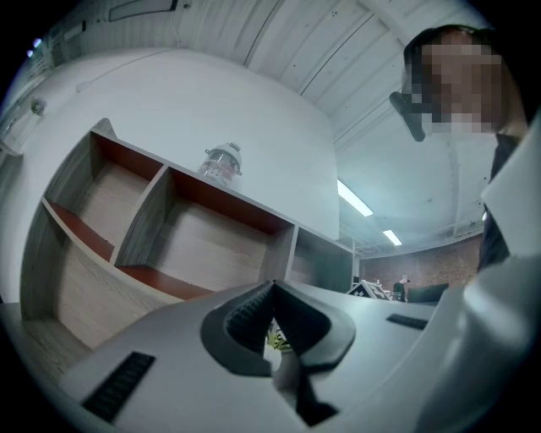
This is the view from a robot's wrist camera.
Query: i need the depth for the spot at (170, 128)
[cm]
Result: Roughly 33.6cm.
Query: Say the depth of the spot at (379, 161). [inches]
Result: The depth is 57.6in.
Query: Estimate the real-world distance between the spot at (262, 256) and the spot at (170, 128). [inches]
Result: Just about 22.1in.
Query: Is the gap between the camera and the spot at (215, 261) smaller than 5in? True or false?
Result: False
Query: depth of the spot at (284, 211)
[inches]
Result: It's 17.8in away.
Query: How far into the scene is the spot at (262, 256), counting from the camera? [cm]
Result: The spot at (262, 256) sits about 36.7cm away.
